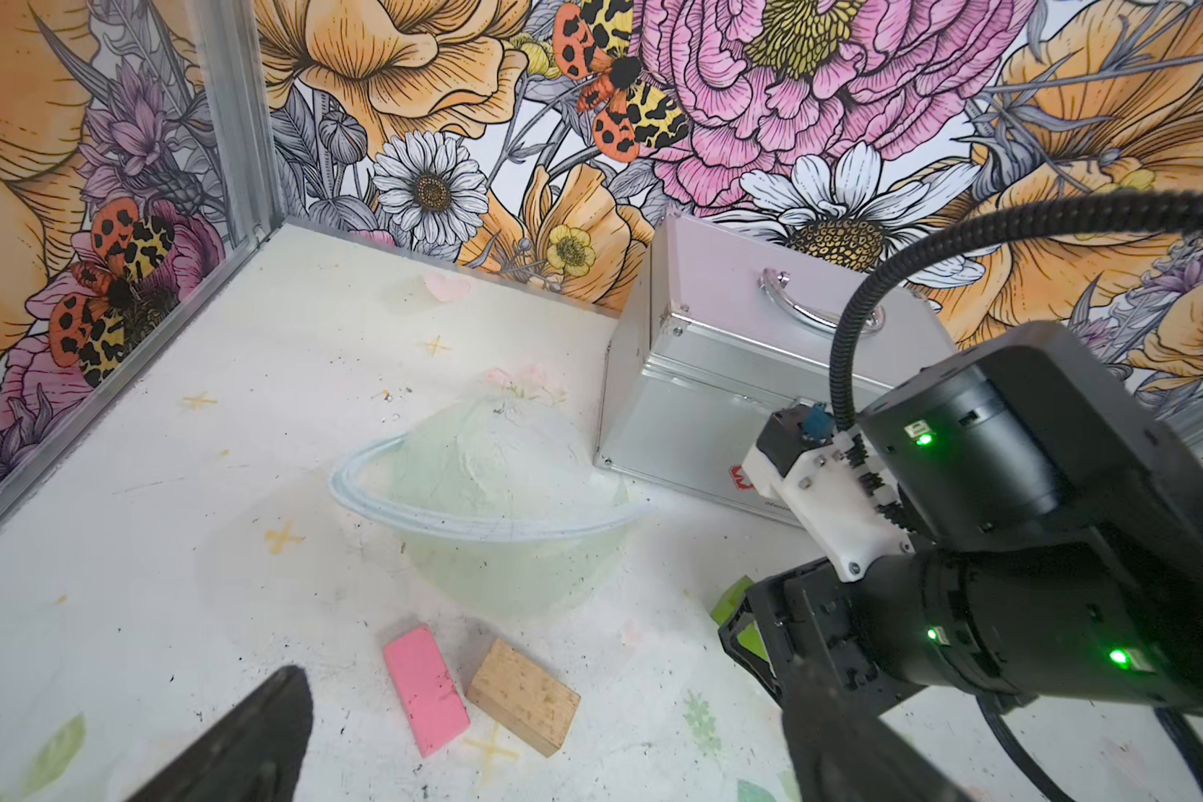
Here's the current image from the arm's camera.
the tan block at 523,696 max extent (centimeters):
5.9
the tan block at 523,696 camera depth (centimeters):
28.0
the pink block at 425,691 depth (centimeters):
28.2
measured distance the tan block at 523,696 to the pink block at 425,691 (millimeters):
56
